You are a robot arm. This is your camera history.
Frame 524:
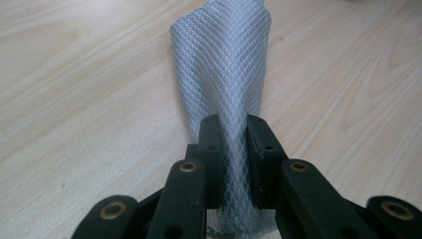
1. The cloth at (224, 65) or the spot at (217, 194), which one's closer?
The spot at (217, 194).
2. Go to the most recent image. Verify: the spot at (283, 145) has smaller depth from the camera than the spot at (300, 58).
Yep.
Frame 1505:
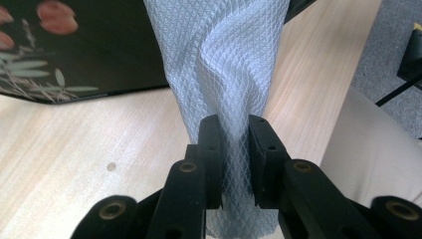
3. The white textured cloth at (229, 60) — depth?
~0.089 m.
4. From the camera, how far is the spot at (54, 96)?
~0.157 m.
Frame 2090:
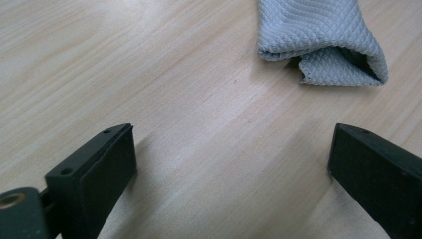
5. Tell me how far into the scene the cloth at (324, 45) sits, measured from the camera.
~0.097 m.
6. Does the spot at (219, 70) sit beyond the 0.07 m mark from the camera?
Yep.
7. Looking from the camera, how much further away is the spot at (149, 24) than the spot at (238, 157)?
~0.030 m.
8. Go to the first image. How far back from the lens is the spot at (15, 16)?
~0.142 m.
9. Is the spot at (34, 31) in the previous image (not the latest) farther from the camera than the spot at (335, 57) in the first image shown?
Nope.
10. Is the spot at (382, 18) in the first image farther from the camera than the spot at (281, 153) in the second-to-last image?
Yep.
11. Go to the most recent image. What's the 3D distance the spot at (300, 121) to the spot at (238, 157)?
~0.038 m.
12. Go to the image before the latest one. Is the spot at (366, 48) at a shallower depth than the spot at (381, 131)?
Nope.
